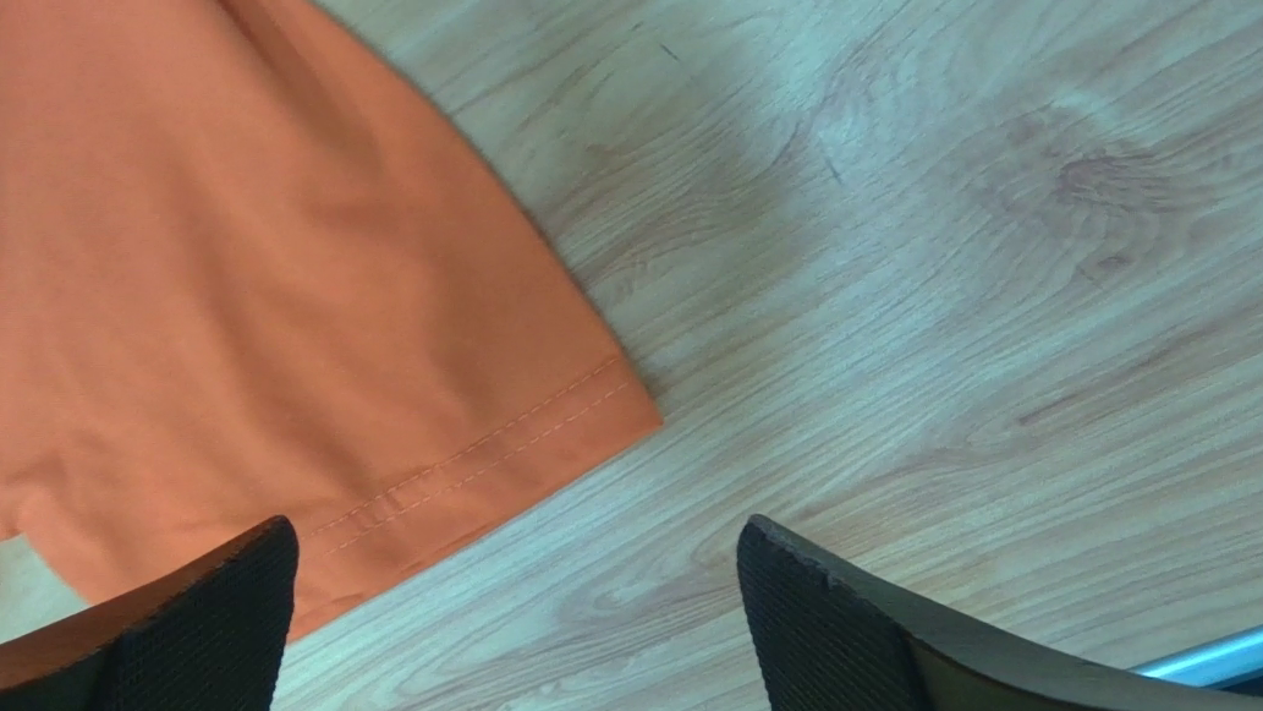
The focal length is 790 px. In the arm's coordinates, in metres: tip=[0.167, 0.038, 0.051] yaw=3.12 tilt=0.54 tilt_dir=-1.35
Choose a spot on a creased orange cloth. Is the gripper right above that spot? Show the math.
Creased orange cloth: pixel (169, 304)
Where the gripper would land: (550, 447)
Gap right in the picture ~ -0.093 m
Gap up in the picture ~ 0.033 m
Picture right, in the arm's axes = (cos(yaw), sin(yaw)) = (cos(3.12), sin(3.12)) = (-1.000, 0.022)
Picture up, in the arm's axes = (-sin(yaw), cos(yaw)) = (-0.022, -1.000)
Move = gap right * picture right + gap up * picture up = -0.093 * (-1.000, 0.022) + 0.033 * (-0.022, -1.000) = (0.092, -0.035) m
Goal = tip + move = (0.167, 0.038) + (0.092, -0.035) = (0.259, 0.003) m
Distance to move = sqrt(0.092**2 + (-0.035)**2) = 0.098 m
Lined up (within 0.02 m)? 0.098 >= 0.02, so no
